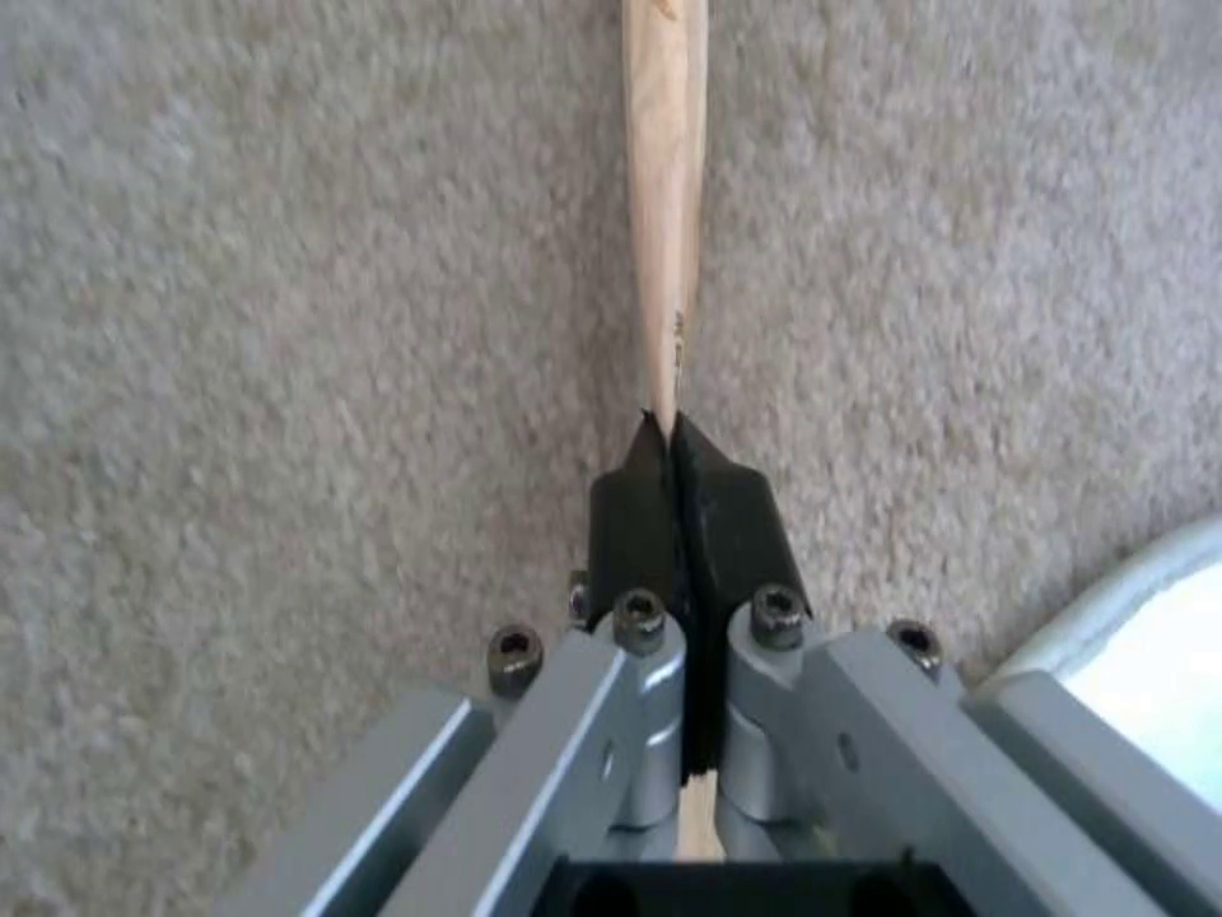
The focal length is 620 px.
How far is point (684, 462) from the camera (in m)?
0.123
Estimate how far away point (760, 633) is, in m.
0.092
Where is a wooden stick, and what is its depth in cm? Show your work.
Position in the image: (663, 138)
Edges: (632, 218), (699, 218)
Span in the image = 699 − 632 = 67 px
Actual span ≈ 1.5 cm
Distance = focal length × actual span ÷ span in the image = 620 × 1.5 ÷ 67 = 13.9 cm
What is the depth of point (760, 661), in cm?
9.0
